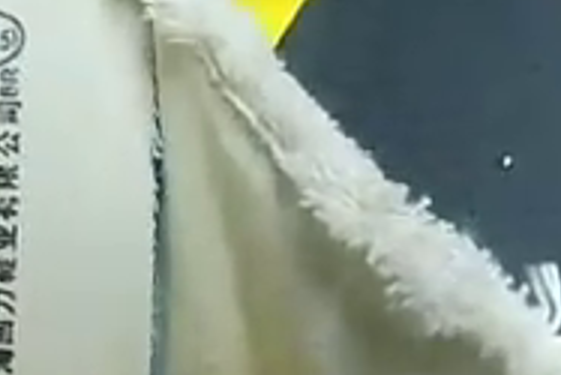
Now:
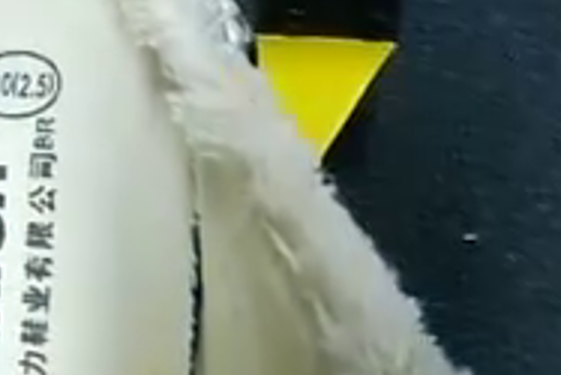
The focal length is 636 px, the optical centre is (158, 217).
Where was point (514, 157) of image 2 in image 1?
[412, 92]
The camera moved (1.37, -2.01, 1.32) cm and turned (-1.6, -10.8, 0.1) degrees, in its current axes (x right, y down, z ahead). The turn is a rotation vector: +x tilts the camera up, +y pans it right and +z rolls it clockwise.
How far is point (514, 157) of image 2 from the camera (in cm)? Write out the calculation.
Same point in image 1: (412, 92)
Lens distortion: too large to triangulate
Estimated depth: about 10.5 cm
